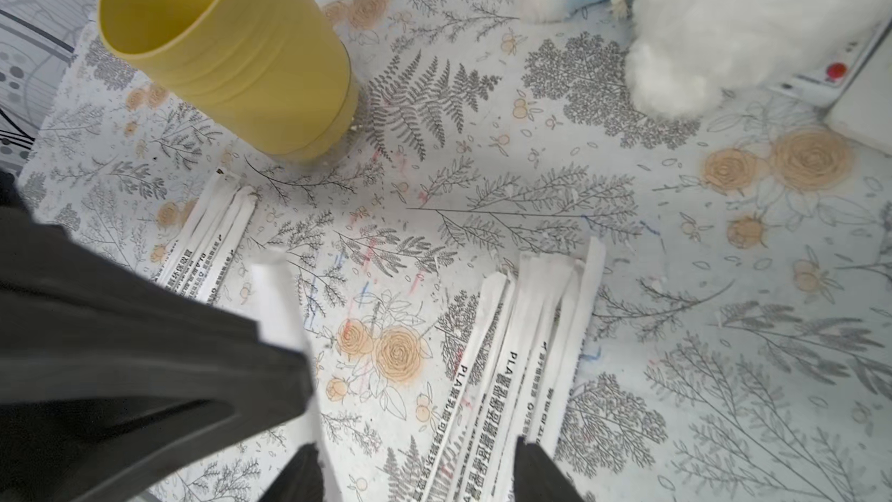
Prompt: Please give the horizontal and the vertical move that line up the jaws with the yellow storage container located at (232, 47). Give it in centimetres.
Response: Pointing the fingers straight at the yellow storage container located at (232, 47) calls for a shift of 10.5 centimeters left and 9.5 centimeters up.

